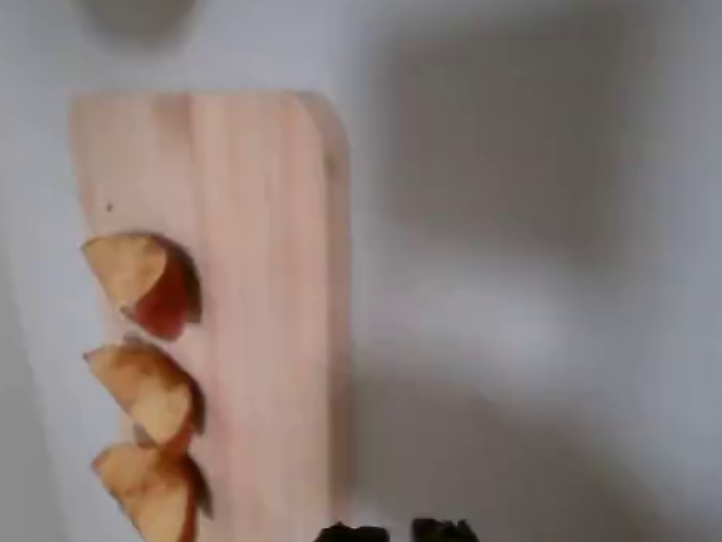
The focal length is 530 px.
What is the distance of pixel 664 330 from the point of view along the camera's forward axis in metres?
0.106

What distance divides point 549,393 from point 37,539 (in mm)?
438

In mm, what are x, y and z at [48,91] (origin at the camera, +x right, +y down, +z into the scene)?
(-139, -81, 229)

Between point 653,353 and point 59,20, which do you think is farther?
point 59,20

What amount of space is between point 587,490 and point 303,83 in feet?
0.387

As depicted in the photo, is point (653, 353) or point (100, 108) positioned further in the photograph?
point (100, 108)

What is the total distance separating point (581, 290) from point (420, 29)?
63mm

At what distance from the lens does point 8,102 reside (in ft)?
0.851

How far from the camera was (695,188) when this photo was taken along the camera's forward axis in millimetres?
98

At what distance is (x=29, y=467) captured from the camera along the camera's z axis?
0.370 m

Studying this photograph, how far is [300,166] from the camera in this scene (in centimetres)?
14.4

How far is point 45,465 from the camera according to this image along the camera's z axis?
14.92 inches

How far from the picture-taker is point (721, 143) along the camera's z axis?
0.095m

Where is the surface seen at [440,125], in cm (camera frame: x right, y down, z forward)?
(1.6, -3.1, 12.2)

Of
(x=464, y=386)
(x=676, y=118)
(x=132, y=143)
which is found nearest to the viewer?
(x=676, y=118)

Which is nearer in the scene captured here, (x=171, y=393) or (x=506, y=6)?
(x=506, y=6)

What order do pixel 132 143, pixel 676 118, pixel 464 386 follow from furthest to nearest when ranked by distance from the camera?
1. pixel 132 143
2. pixel 464 386
3. pixel 676 118

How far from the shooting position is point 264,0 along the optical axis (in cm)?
14.3

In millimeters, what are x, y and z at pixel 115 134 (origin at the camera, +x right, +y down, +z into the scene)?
(-95, -53, 201)

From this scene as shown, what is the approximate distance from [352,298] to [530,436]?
2.22 inches

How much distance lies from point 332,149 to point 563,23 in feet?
0.188

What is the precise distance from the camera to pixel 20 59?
0.241 metres
